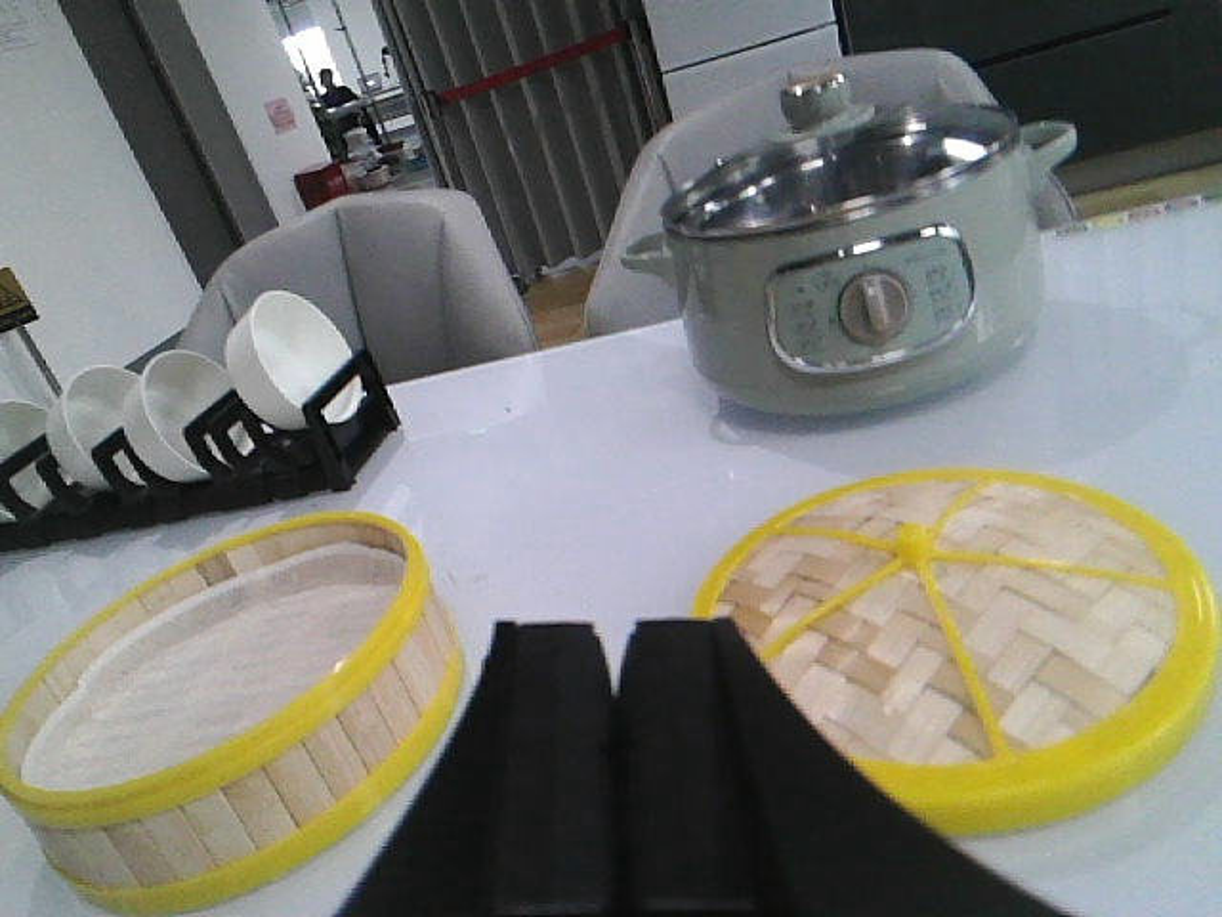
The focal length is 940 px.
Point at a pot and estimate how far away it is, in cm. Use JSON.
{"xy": [854, 268], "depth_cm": 55.3}
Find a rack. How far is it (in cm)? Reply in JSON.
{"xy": [319, 457], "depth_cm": 77.4}
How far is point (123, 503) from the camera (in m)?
0.820
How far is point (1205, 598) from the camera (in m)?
0.373
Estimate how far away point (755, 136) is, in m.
1.014
